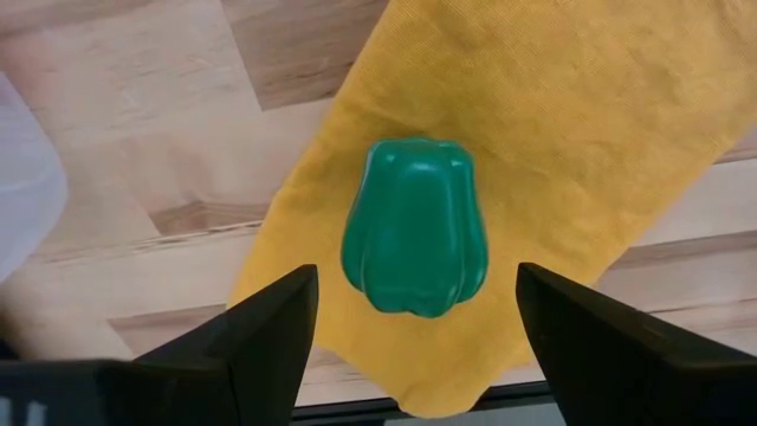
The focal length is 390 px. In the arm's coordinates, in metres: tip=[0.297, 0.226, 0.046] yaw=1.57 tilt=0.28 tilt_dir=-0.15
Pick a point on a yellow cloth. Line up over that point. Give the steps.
Yellow cloth: at (568, 108)
Going straight down, the gripper lands at: (421, 277)
Error right in the picture ≈ 0.045 m
Error up in the picture ≈ 0.036 m
Picture right, in the arm's axes = (cos(yaw), sin(yaw)) = (cos(1.57), sin(1.57)) = (0.001, 1.000)
Picture up, in the arm's axes = (-sin(yaw), cos(yaw)) = (-1.000, 0.001)
Move = error right * picture right + error up * picture up = 0.045 * (0.001, 1.000) + 0.036 * (-1.000, 0.001) = (-0.036, 0.045) m
Target = tip + move = (0.297, 0.226) + (-0.036, 0.045) = (0.261, 0.271) m
Distance to move = sqrt((-0.036)^2 + 0.045^2) = 0.058 m
Lined up before moving (within 0.02 m)? 0.058 >= 0.02, so no
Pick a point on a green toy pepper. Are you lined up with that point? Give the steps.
Green toy pepper: at (416, 227)
Going straight down, the gripper lands at: (421, 277)
Error right in the picture ≈ -0.002 m
Error up in the picture ≈ 0.012 m
Picture right, in the arm's axes = (cos(yaw), sin(yaw)) = (cos(1.57), sin(1.57)) = (0.001, 1.000)
Picture up, in the arm's axes = (-sin(yaw), cos(yaw)) = (-1.000, 0.001)
Move = error right * picture right + error up * picture up = -0.002 * (0.001, 1.000) + 0.012 * (-1.000, 0.001) = (-0.012, -0.002) m
Target = tip + move = (0.297, 0.226) + (-0.012, -0.002) = (0.285, 0.224) m
Distance to move = sqrt((-0.012)^2 + (-0.002)^2) = 0.012 m
Lined up (within 0.02 m)? 0.012 < 0.02, so yes
